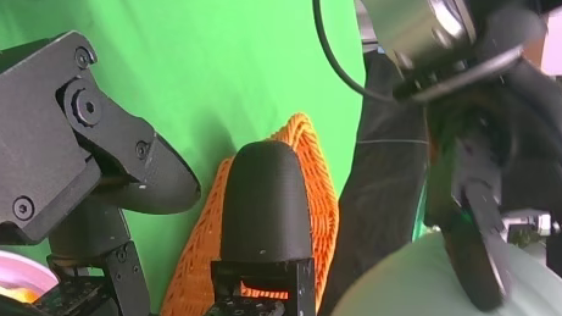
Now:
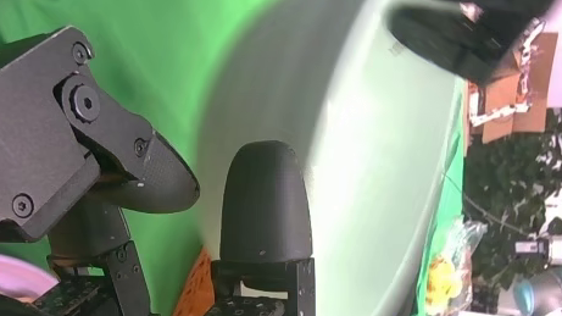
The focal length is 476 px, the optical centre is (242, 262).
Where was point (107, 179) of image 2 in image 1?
on the gripper
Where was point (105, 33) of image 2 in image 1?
[88, 27]
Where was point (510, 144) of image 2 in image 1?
hidden
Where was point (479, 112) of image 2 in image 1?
hidden
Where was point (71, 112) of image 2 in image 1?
on the gripper
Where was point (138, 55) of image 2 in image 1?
[121, 47]
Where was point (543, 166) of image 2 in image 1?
hidden
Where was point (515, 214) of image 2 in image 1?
hidden
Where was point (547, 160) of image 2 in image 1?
hidden
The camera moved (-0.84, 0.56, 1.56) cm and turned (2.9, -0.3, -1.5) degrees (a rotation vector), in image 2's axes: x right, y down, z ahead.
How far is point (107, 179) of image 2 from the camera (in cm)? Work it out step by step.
Match in image 1: it moves with the camera, so can't triangulate
Depth by eye ≈ 13.9 cm
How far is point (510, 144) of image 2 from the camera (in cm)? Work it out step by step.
Match in image 1: hidden, so can't triangulate
Depth by eye ≈ 398.1 cm
